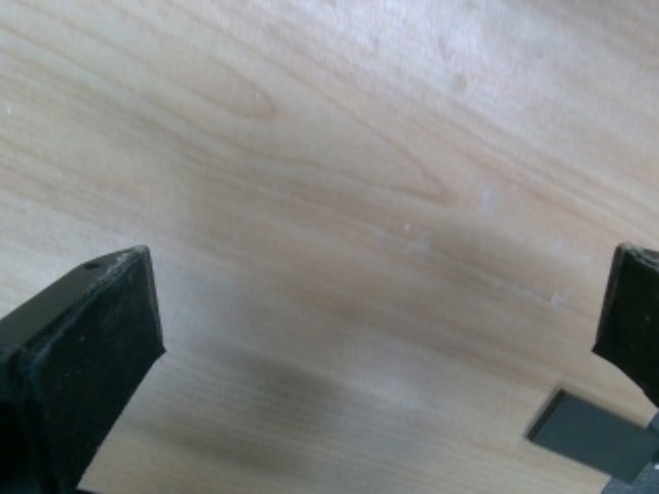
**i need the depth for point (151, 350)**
Close to 89 millimeters.

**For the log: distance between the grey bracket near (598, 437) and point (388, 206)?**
Roughly 105 millimeters in a straight line.

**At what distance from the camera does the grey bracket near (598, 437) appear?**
About 140 millimeters from the camera.

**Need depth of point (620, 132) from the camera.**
Roughly 113 millimeters from the viewpoint.

